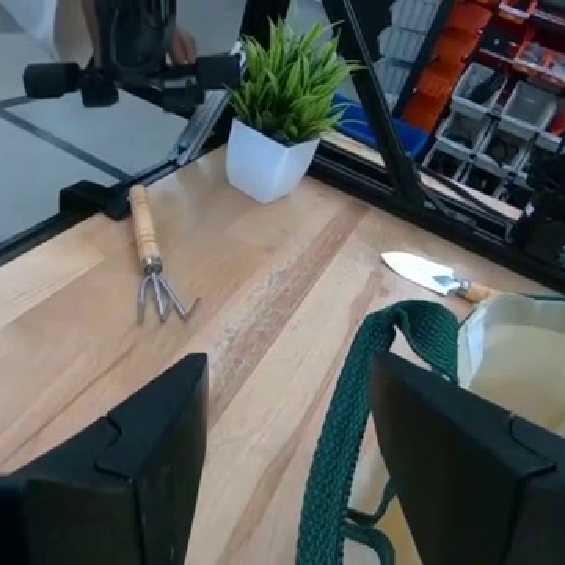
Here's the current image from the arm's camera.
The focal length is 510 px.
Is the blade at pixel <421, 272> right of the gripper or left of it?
right

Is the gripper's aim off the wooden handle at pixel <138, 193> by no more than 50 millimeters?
no

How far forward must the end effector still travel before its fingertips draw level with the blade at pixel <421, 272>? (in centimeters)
around 35.7 centimeters

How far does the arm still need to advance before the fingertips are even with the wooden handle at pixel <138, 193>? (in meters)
around 0.334 meters

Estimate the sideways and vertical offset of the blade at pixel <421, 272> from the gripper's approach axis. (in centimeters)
15.9 centimeters right, 9.8 centimeters down

